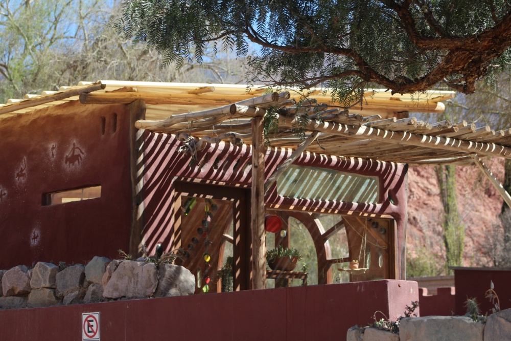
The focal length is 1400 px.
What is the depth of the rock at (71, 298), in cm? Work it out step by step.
Opposite edges: (62, 302), (81, 295)
Actual span: about 24.5 cm
Apparent span = sqrt((81 - 62)^2 + (302 - 295)^2) = 20 px
Depth = focal length * actual span / apparent span = 1400 * 24.5 / 20 = 1715.0 cm
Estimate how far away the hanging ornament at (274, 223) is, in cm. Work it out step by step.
Opposite edges: (273, 214), (273, 233)
Actual span: about 26.8 cm
Apparent span = 233 - 214 = 19 px
Depth = focal length * actual span / apparent span = 1400 * 26.8 / 19 = 1974.7 cm
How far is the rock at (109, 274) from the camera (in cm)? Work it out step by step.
Opposite edges: (120, 259), (102, 287)
Actual span: about 39.0 cm
Apparent span = sqrt((120 - 102)^2 + (287 - 259)^2) = 33 px
Depth = focal length * actual span / apparent span = 1400 * 39.0 / 33 = 1654.5 cm
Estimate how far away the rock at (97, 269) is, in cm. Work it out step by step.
Opposite edges: (101, 256), (90, 282)
Actual span: about 34.7 cm
Apparent span = sqrt((101 - 90)^2 + (282 - 256)^2) = 28 px
Depth = focal length * actual span / apparent span = 1400 * 34.7 / 28 = 1735.0 cm
